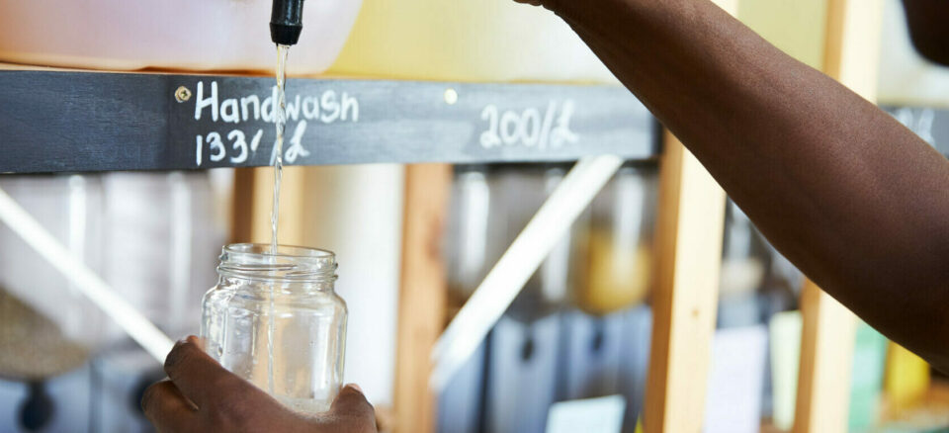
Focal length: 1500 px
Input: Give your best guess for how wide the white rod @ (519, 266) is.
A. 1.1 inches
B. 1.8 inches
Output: A
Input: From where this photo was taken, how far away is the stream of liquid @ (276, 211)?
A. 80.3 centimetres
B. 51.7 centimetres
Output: A
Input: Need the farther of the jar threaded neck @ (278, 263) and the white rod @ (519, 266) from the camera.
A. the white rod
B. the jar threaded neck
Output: A
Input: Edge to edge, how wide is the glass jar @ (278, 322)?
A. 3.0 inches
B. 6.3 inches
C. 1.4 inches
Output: A
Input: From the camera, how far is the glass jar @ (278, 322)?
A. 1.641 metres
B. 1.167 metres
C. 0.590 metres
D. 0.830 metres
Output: D
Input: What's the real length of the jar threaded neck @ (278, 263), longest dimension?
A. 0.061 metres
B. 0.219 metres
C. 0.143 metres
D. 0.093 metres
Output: A
